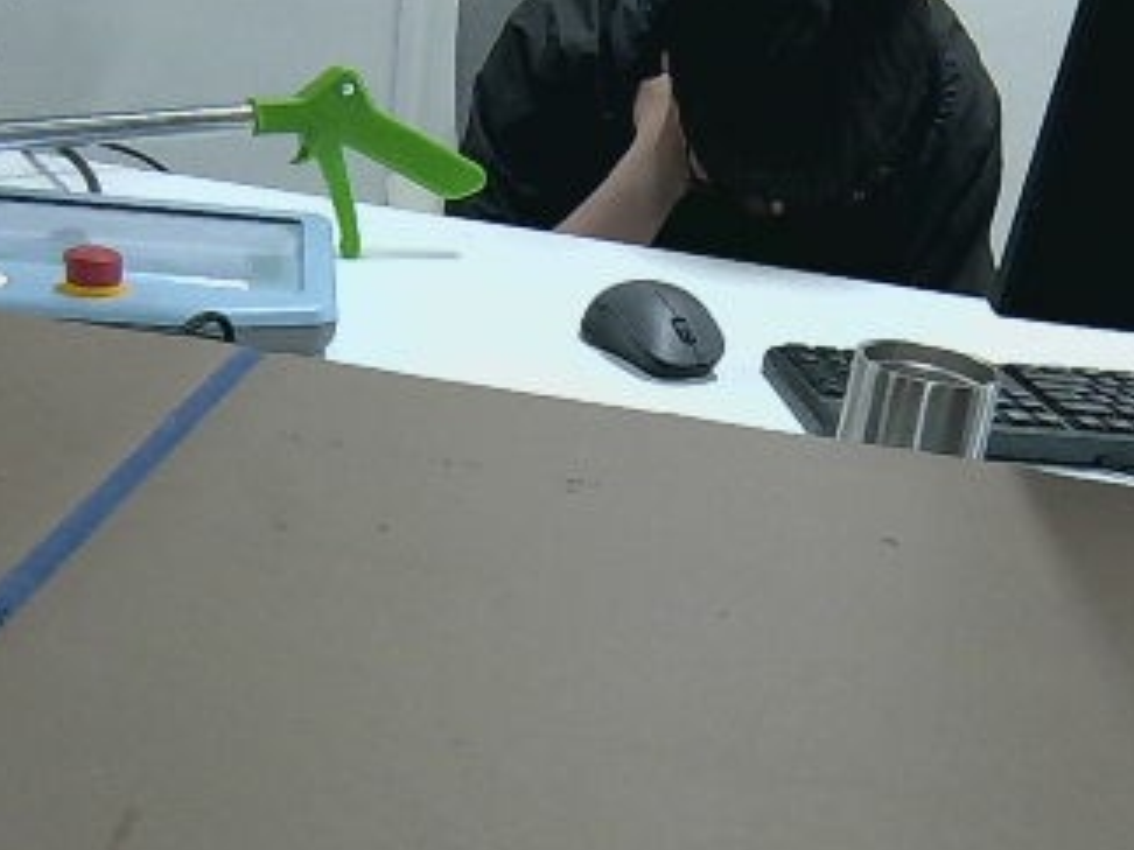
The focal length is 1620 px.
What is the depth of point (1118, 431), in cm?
93.1
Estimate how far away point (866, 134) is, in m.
1.211
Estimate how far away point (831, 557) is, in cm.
48.9
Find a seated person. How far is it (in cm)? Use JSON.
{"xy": [757, 78], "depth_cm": 118.5}
